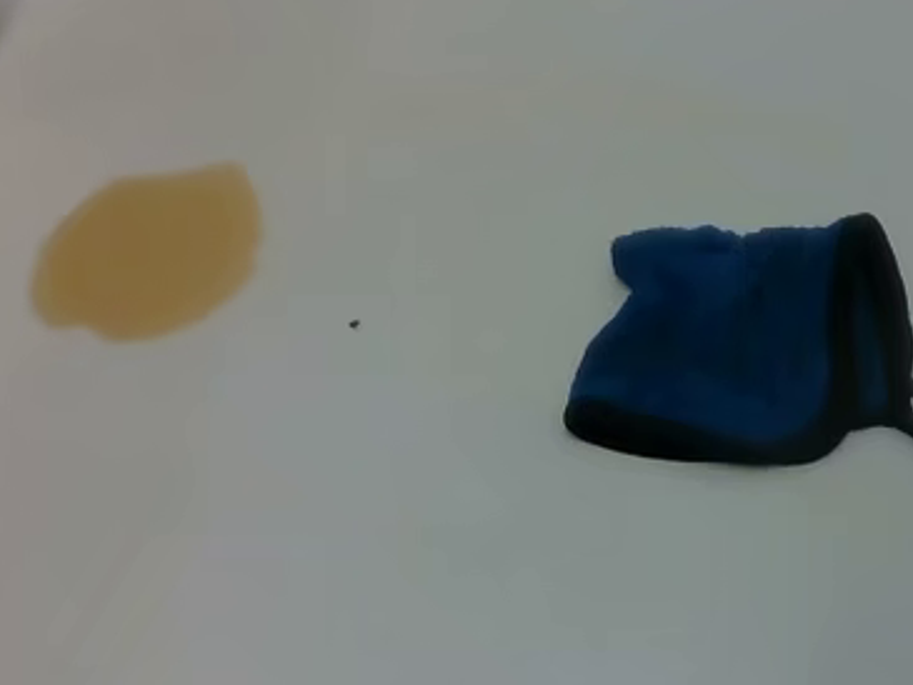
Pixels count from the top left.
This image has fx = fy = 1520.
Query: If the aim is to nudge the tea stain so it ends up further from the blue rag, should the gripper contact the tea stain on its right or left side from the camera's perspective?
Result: right
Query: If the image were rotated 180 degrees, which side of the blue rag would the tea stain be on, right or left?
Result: right
